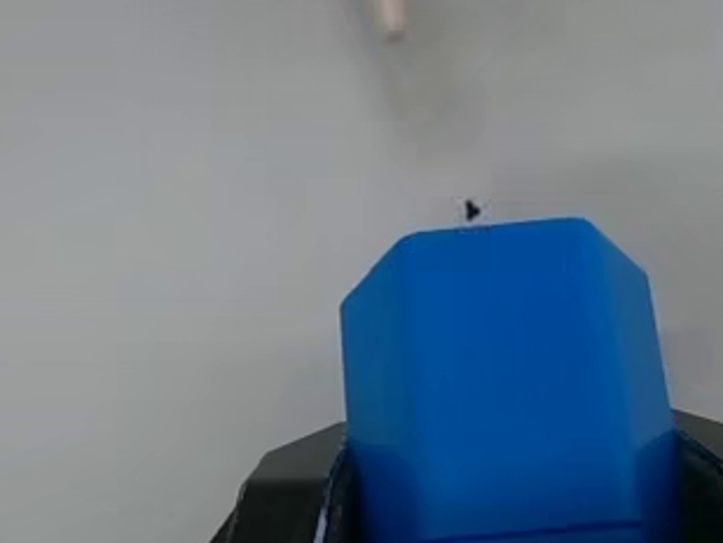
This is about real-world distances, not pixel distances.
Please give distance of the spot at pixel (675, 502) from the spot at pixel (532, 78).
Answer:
6.1 cm
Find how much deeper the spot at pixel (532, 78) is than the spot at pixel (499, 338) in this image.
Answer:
3.9 cm
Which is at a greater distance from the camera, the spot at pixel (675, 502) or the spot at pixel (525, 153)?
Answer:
The spot at pixel (525, 153)
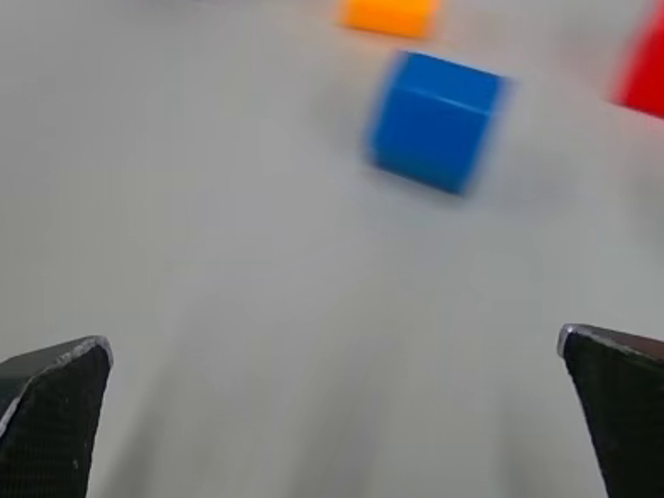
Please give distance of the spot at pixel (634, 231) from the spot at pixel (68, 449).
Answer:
16.1 cm
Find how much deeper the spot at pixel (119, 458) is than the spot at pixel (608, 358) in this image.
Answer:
2.9 cm
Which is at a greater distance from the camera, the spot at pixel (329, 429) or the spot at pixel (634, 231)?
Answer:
The spot at pixel (634, 231)
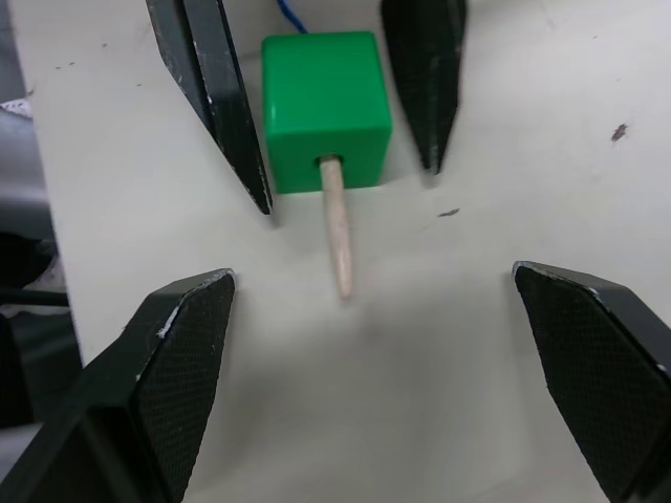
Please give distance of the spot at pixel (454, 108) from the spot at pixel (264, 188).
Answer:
5.0 cm
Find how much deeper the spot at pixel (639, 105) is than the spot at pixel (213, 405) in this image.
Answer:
3.2 cm
